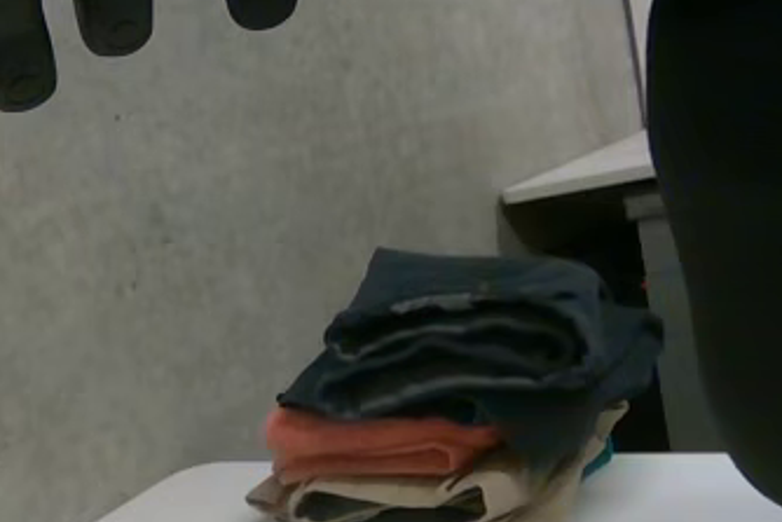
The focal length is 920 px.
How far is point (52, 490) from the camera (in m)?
0.884
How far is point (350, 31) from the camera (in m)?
1.371
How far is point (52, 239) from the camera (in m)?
0.903
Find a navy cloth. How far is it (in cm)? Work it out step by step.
Location: (516, 345)
Opposite edges: (343, 313), (646, 387)
Apparent size = √((646 - 343)² + (387 - 313)²) = 312 px
Physical size ≈ 21.9 cm
Depth = focal length · physical size / apparent size = 920 · 21.9 / 312 = 64.6 cm
